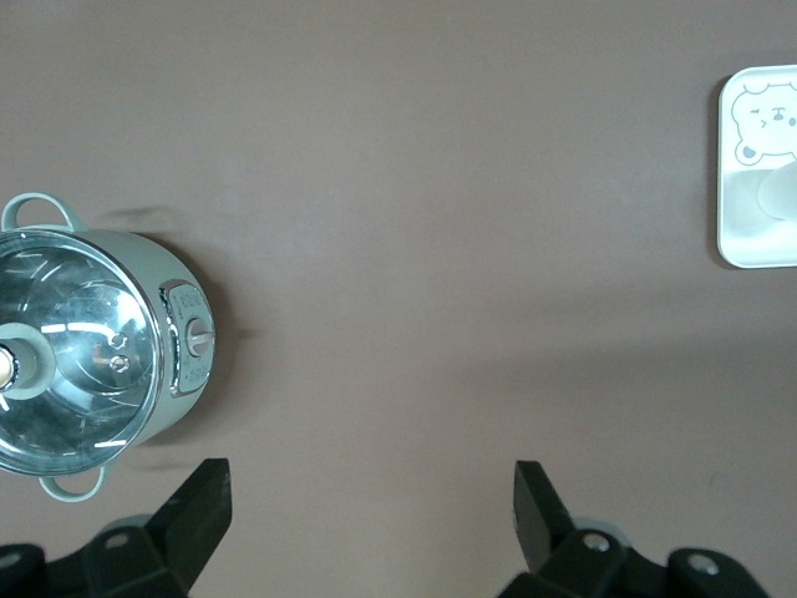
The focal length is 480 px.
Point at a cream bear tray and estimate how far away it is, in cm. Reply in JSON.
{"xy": [756, 227], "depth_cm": 55.0}
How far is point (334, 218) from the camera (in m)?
0.571
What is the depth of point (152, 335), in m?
0.452
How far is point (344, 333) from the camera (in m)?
0.583
